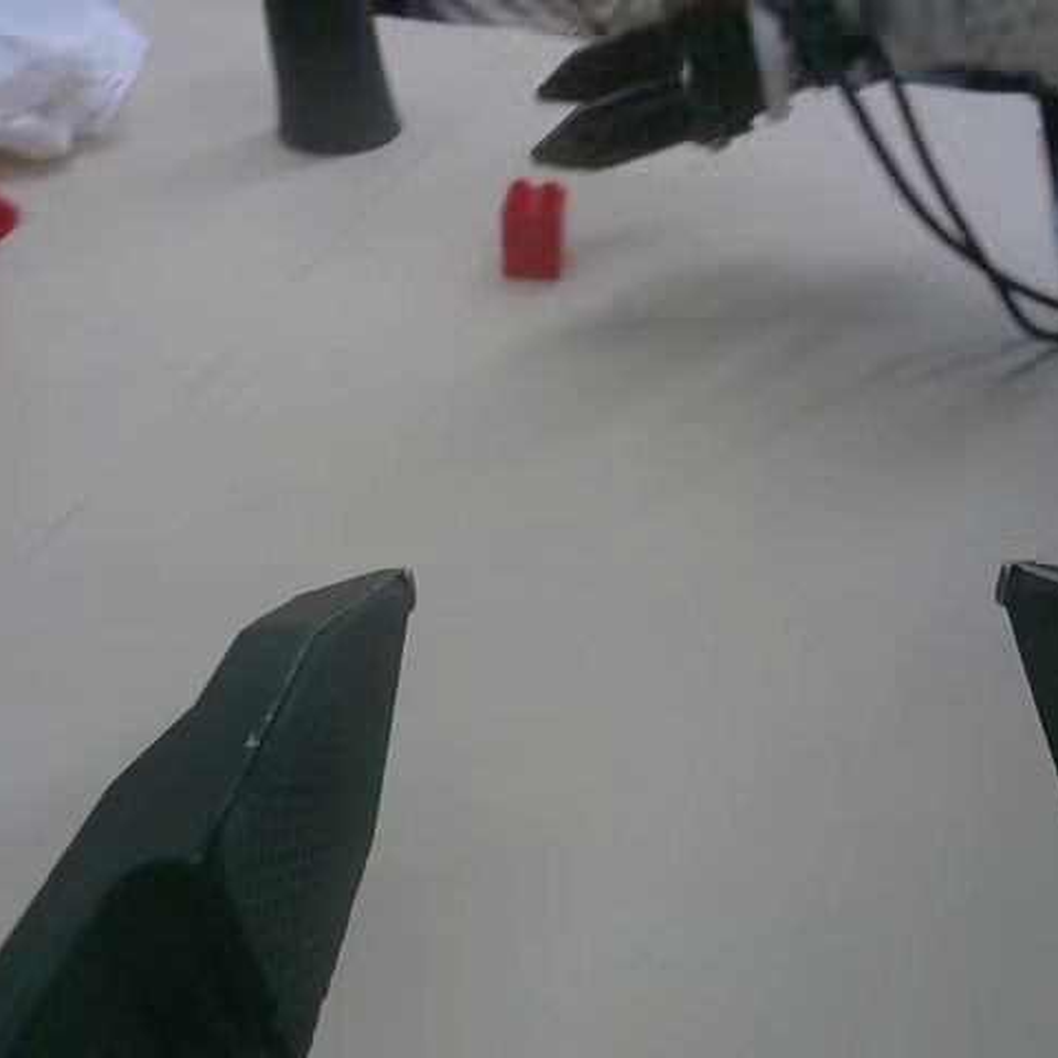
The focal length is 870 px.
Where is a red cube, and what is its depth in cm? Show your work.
Pixel: (532, 228)
Edges: (530, 281), (533, 180)
Span in the image = √((533 − 530)² + (281 − 180)²) = 101 px
Actual span ≈ 4.8 cm
Distance from the camera = focal length × actual span / span in the image = 870 × 4.8 / 101 = 41.3 cm
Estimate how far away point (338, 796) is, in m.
0.075
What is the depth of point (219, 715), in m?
0.066
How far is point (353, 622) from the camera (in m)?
0.082
